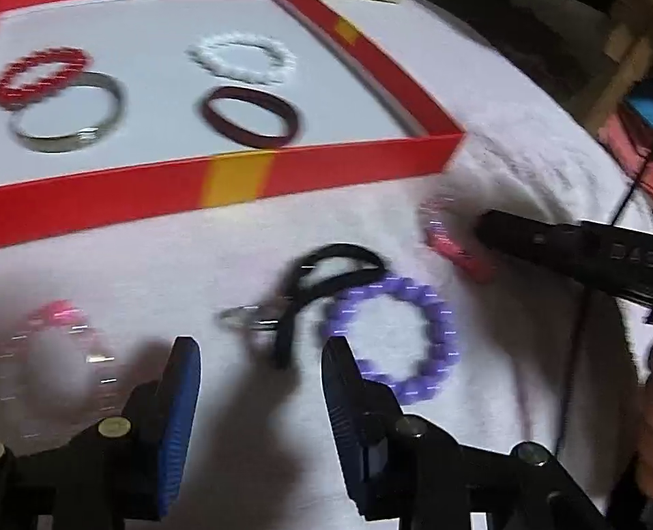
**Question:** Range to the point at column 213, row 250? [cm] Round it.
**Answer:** 16

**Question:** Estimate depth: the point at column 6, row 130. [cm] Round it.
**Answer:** 15

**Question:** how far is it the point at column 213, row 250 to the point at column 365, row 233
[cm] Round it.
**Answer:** 7

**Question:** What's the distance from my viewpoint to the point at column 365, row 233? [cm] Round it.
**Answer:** 19

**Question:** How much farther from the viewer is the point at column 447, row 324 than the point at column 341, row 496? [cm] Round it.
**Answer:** 5

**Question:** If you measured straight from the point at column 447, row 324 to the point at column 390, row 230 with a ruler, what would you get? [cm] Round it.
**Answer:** 5

